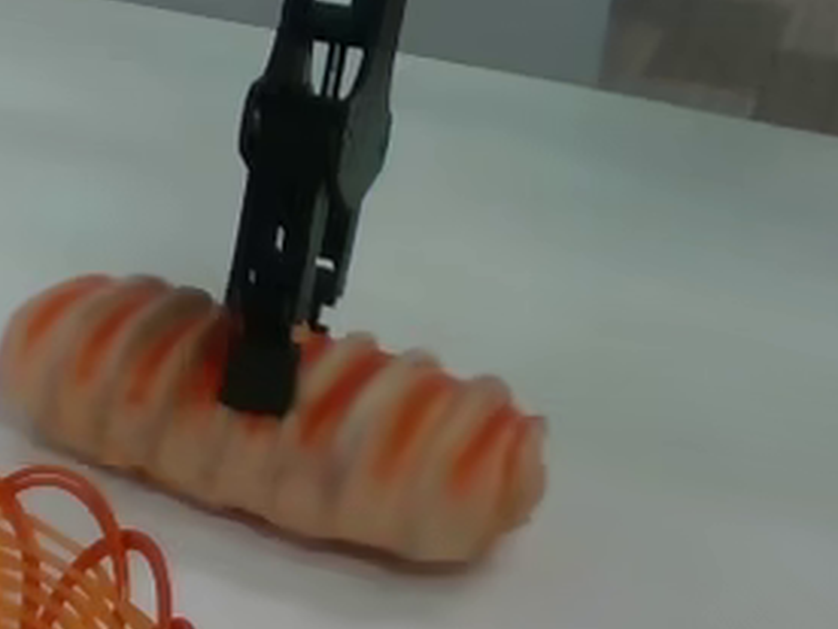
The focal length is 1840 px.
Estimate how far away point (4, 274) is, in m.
0.570
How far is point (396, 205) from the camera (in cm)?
66.7
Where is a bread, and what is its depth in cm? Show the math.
Location: (408, 460)
Endpoints: (4, 342), (538, 495)
Size in the image = √((538 − 4)² + (495 − 342)²) = 555 px
True size ≈ 13.6 cm
Distance from the camera = focal length × true size ÷ size in the image = 1840 × 13.6 ÷ 555 = 45.1 cm
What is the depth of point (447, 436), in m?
0.420
